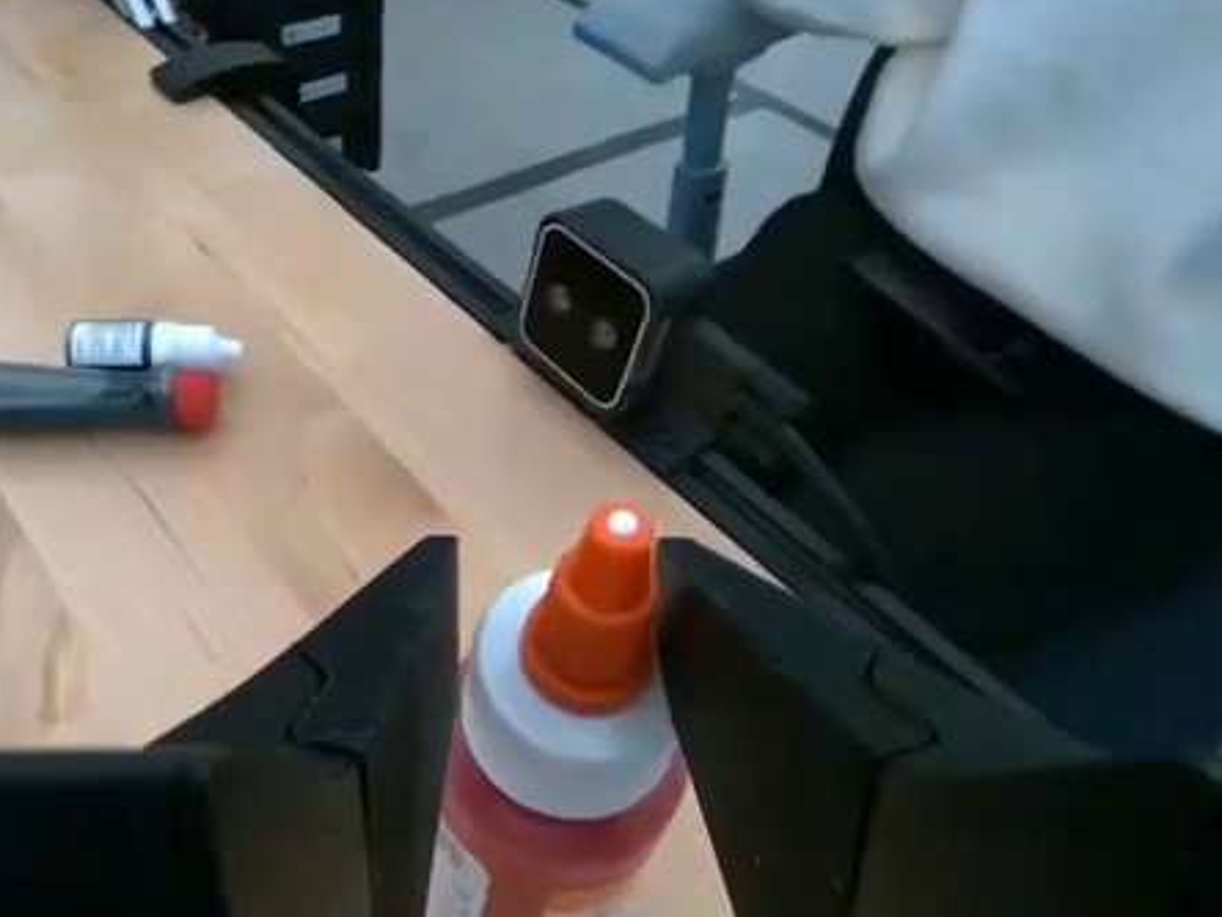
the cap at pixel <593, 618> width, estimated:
0.014 m
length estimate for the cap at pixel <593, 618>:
0.023 m
